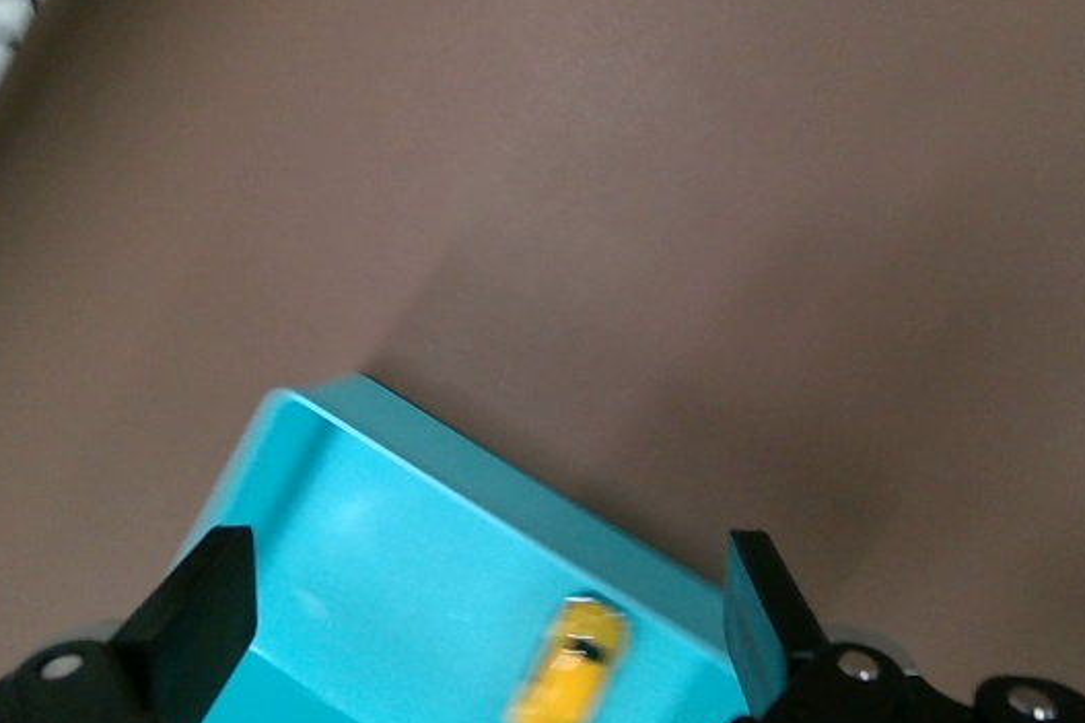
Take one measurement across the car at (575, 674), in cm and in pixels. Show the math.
Actual size ≈ 4.5 cm
Endpoints: (542, 657), (604, 689)
Apparent size = √((604 - 542)² + (689 - 657)²) = 70 px
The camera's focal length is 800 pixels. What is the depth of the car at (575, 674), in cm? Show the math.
Depth = focal length × actual size / apparent size = 800 × 4.5 / 70 = 51.4 cm
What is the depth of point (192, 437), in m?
0.568
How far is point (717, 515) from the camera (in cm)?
51.6
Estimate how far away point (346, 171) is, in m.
0.539
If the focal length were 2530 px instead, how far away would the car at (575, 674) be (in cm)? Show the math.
Depth = focal length × actual size / apparent size = 2530 × 4.5 / 70 = 162.6 cm
